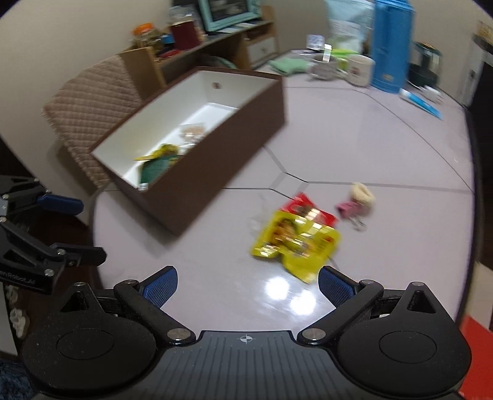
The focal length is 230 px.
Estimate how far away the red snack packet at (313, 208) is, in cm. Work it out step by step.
Real size: about 7.4 cm
Endpoints: (289, 200), (334, 216)
Size in pixels = sqrt((334 - 289)^2 + (216 - 200)^2) = 48 px
Depth = focal length * real size / size in pixels = 230 * 7.4 / 48 = 35.5 cm
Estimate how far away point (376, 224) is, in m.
0.318
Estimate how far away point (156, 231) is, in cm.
37.6
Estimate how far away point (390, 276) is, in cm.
27.1
